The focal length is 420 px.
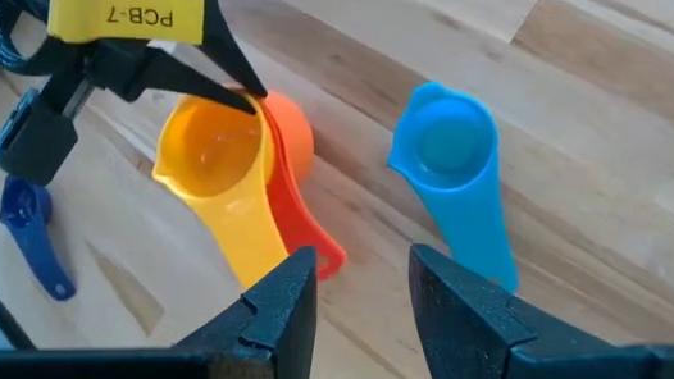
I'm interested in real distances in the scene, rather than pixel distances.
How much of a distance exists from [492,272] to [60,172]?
1.356 feet

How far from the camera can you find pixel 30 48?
44.2 cm

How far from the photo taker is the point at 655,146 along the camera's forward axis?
0.791 ft

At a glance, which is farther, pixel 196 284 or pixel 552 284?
pixel 196 284

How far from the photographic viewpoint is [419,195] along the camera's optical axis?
0.260 m

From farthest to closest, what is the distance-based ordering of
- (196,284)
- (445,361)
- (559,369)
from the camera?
(196,284) > (445,361) > (559,369)

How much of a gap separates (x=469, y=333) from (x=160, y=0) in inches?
7.15

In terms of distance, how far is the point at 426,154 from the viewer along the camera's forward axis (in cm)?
26.5

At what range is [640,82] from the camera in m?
0.246

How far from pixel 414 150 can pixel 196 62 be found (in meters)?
0.216

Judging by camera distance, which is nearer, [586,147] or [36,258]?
[586,147]

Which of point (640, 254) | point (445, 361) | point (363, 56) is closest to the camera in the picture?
point (445, 361)

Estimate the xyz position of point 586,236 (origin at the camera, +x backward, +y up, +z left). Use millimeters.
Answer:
(-250, -28, -150)

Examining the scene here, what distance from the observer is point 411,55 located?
0.295 meters

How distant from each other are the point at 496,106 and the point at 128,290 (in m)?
0.341

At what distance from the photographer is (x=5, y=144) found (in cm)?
17.3

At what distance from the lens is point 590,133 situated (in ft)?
0.830

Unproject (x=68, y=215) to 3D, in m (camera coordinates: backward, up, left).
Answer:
(-0.404, -0.026, 0.267)

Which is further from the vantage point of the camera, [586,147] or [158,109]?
[158,109]

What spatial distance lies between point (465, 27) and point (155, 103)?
27.1 cm

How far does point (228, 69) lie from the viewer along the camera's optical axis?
9.12 inches

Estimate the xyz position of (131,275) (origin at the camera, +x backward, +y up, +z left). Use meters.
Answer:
(-0.369, -0.078, 0.186)
